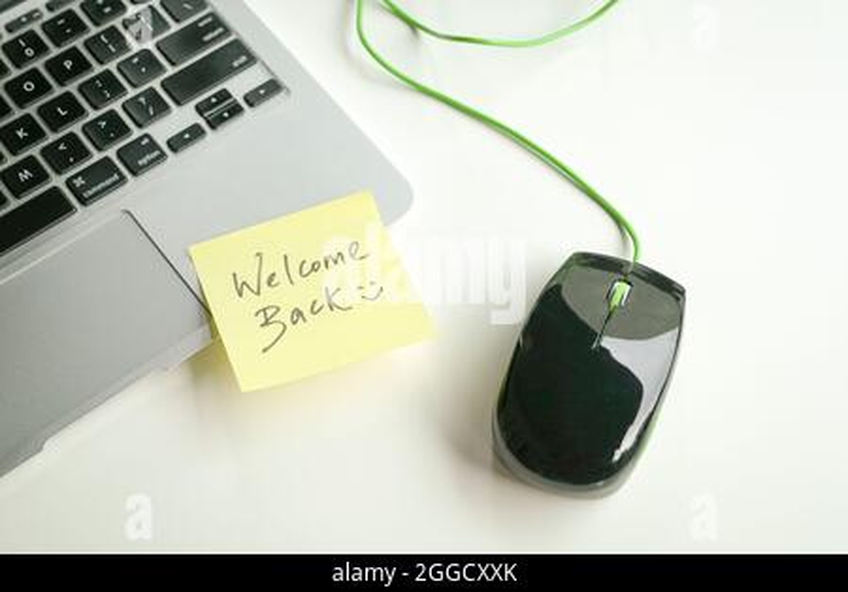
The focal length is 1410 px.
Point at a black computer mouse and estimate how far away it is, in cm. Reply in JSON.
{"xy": [588, 374], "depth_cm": 51.4}
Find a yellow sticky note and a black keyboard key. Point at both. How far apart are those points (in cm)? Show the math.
Yellow sticky note: at (309, 293), depth ~ 54.6 cm
Black keyboard key: at (208, 72), depth ~ 56.8 cm
Offset across the image ~ 9.9 cm
Depth offset = 56.8 - 54.6 = 2.2 cm
Distance = sqrt(offset across the image**2 + depth offset**2) = sqrt(9.9**2 + 2.2**2) = 10.1 cm
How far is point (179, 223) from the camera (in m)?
0.554
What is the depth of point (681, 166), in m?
0.601
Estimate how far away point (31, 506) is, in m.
0.520
